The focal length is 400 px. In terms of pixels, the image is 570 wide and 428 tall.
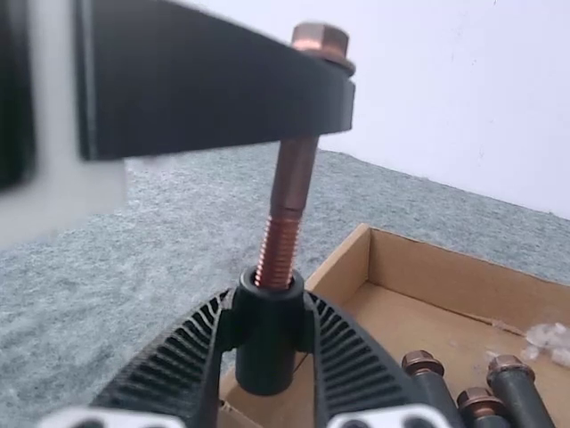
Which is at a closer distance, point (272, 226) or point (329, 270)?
point (272, 226)

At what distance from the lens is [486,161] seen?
37.6 centimetres

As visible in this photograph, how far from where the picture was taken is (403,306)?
0.240m

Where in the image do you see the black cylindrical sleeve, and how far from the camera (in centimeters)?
[264,351], 11.3 centimeters

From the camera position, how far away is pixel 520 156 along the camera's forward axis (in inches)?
14.10

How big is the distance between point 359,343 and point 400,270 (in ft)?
0.502

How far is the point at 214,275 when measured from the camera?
10.32 inches

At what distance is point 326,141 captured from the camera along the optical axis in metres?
0.471

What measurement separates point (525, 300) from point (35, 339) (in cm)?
25.9

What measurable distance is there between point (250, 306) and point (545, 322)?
0.180m

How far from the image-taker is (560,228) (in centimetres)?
33.4

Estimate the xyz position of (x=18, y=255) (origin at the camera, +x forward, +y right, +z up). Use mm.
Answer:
(278, -180, -30)

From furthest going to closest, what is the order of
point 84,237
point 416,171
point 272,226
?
point 416,171 → point 84,237 → point 272,226

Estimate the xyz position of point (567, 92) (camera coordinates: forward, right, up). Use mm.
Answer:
(323, 230, 95)

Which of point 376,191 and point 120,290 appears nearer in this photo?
point 120,290

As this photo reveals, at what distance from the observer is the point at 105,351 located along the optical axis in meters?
0.207

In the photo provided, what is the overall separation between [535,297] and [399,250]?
0.237 feet

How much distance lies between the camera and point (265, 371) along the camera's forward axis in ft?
0.378
